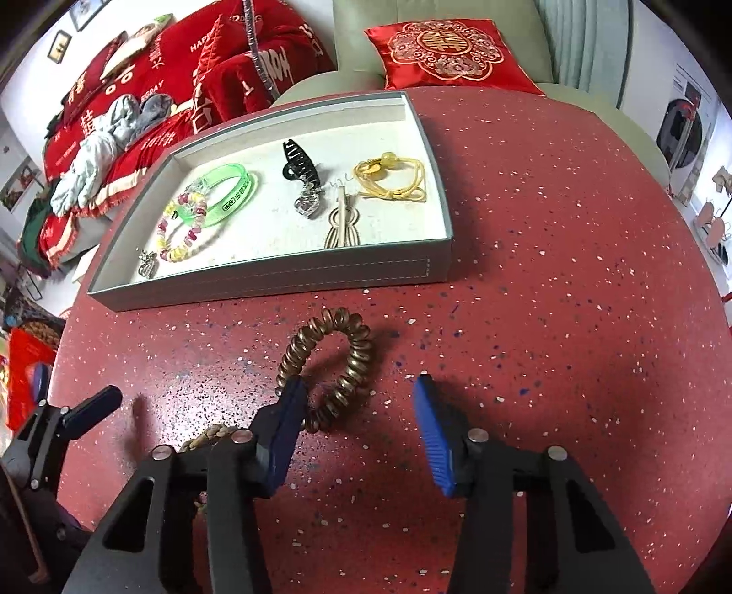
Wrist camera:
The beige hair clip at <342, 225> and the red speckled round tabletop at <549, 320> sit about 13.8 centimetres from each other.
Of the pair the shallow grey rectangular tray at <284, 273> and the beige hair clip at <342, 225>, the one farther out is the beige hair clip.
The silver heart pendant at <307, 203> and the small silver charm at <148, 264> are 15.7 centimetres apart.
